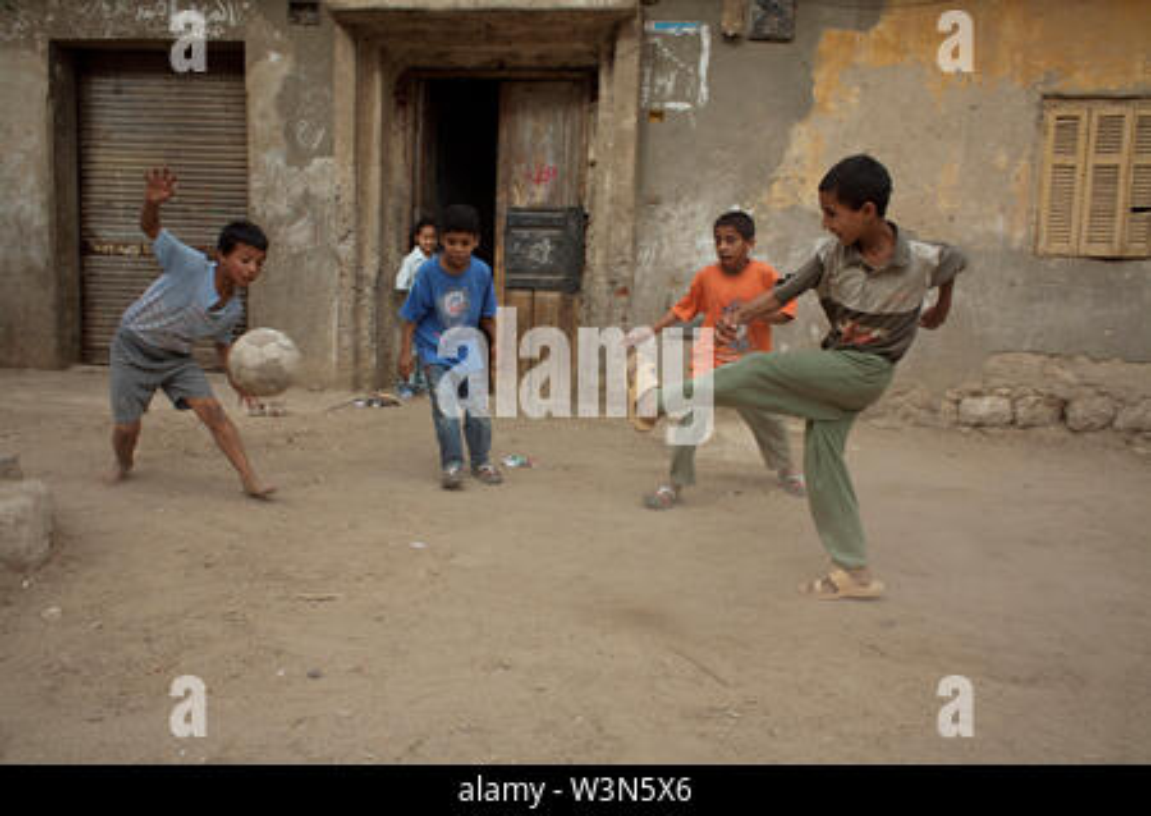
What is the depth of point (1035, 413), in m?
6.629
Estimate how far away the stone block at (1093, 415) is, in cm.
649.2
